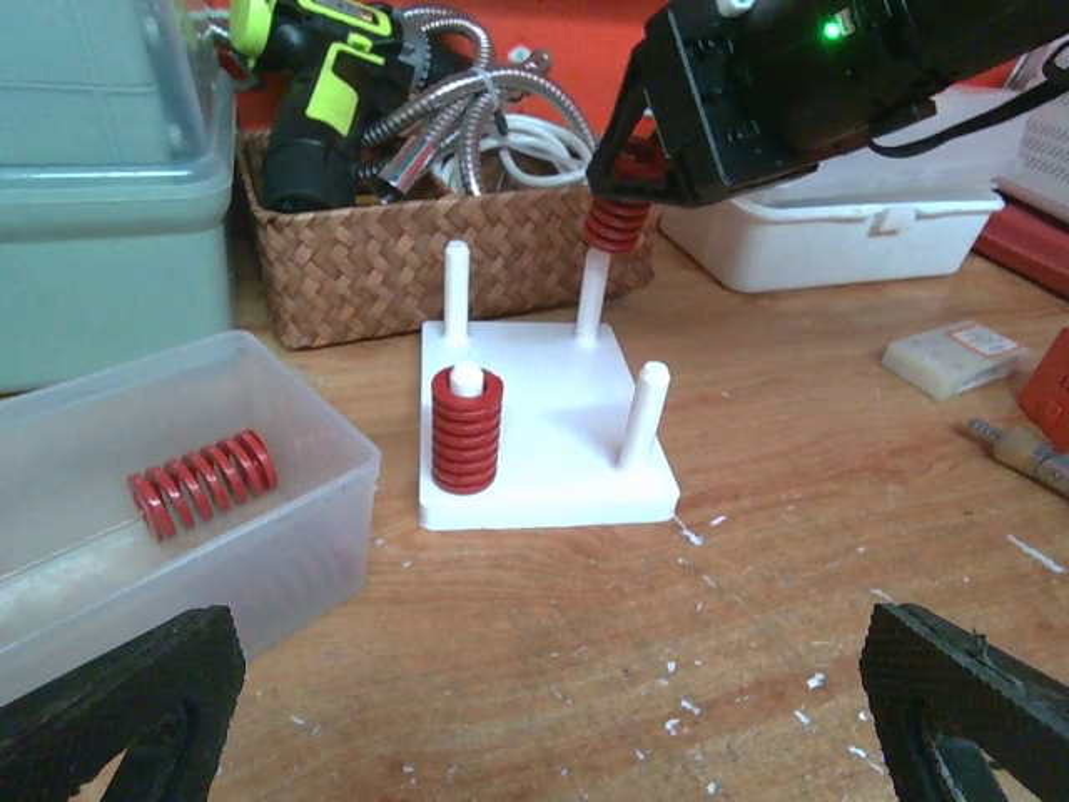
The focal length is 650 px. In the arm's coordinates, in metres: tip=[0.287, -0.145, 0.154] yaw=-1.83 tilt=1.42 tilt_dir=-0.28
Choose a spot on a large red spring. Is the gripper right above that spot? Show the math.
Large red spring: pixel (231, 472)
Going straight down, the gripper lands: below the image
Offset right in the image ≈ -0.124 m
Offset up in the image ≈ 0.148 m
Image right, in the arm's axes = (cos(yaw), sin(yaw)) = (cos(-1.83), sin(-1.83)) = (-0.256, -0.967)
Image up, in the arm's axes = (-sin(yaw), cos(yaw)) = (0.967, -0.256)
Move = offset right × image right + offset up × image up = -0.124 × (-0.256, -0.967) + 0.148 × (0.967, -0.256) = (0.175, 0.082) m
New position = tip + move = (0.287, -0.145) + (0.175, 0.082) = (0.462, -0.063) m
Length of the move = √(0.175² + 0.082²) = 0.193 m
Lined up (within 0.02 m)? 0.193 ≥ 0.02, so no
